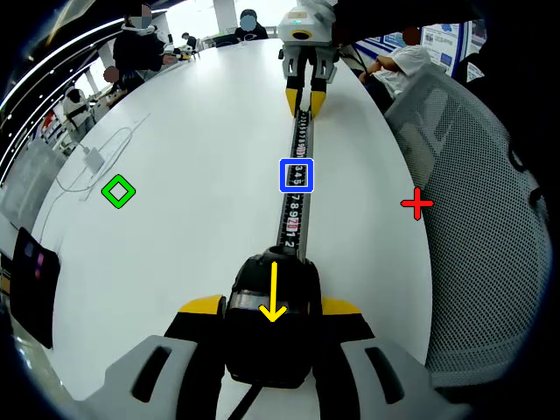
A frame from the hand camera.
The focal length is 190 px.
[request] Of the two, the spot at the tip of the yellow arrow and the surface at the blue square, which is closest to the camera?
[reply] spot at the tip of the yellow arrow
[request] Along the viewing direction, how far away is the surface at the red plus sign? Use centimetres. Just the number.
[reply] 18.1
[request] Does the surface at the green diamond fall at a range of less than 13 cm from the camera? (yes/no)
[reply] No.
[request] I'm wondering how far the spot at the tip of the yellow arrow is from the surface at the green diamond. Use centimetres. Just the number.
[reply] 33.0
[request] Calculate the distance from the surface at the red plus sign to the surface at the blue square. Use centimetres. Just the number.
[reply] 15.7
